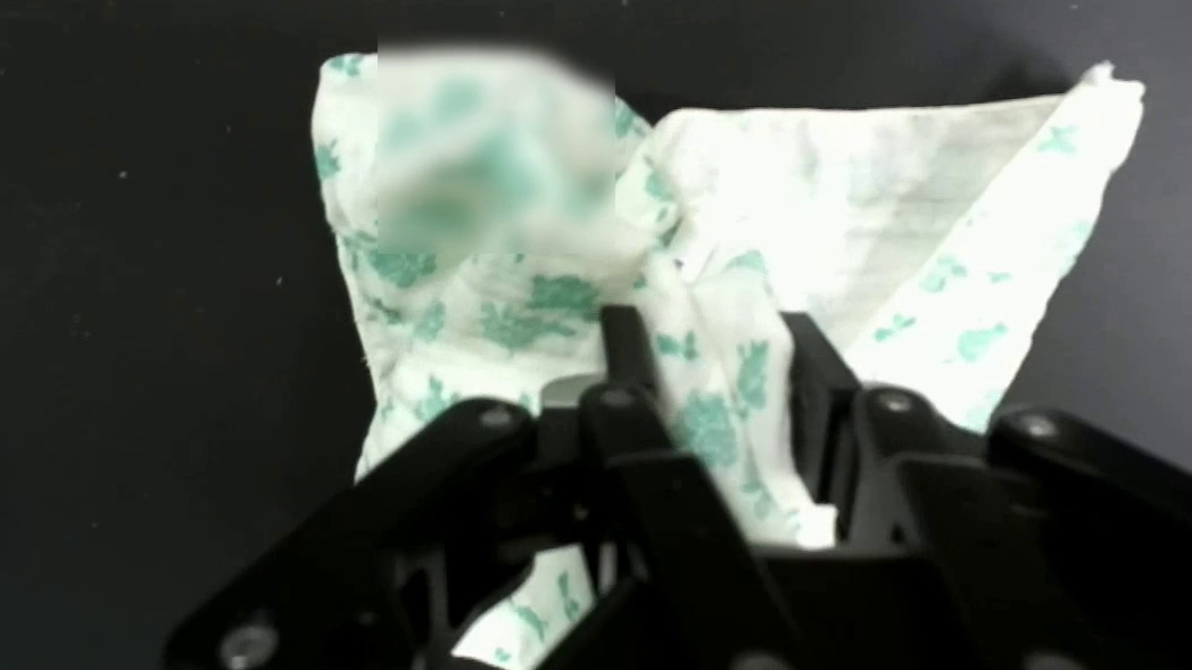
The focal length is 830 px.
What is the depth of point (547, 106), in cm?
16.7
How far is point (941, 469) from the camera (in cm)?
10.2
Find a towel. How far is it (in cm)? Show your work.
Location: (526, 211)
Edges: (348, 290), (1044, 308)
Size in pixels = sqrt((1044 - 348)**2 + (308 - 290)**2) = 696 px
True size ~ 15.5 cm
Depth = focal length * true size / size in pixels = 830 * 15.5 / 696 = 18.5 cm
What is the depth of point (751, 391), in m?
0.16
